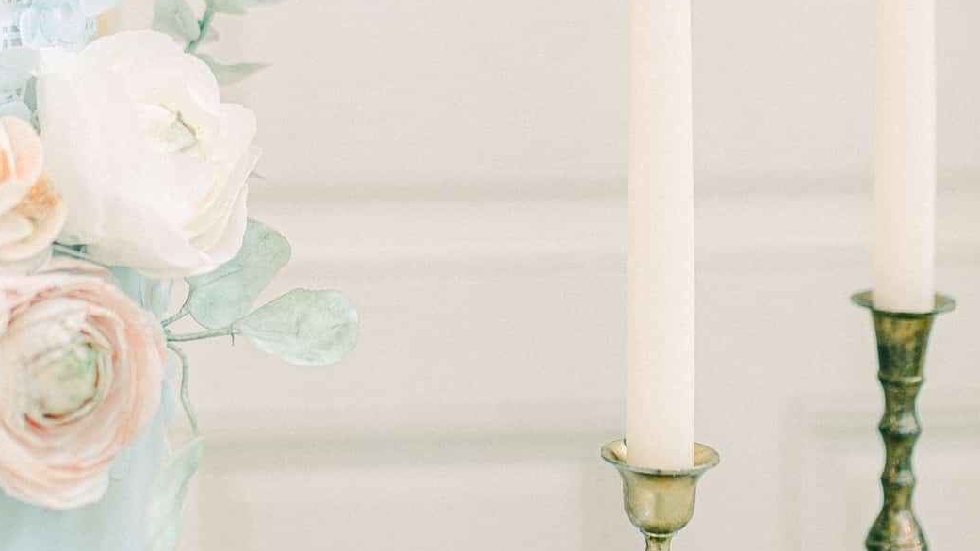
the white sugar rose at (145, 153)_width: 5.9 cm
the tall white candle at (661, 8) camera distance: 61.0 cm
measured depth of the pink sugar ranunculus at (40, 380): 59.1 cm
range to the white sugar rose at (145, 153): 61.8 cm
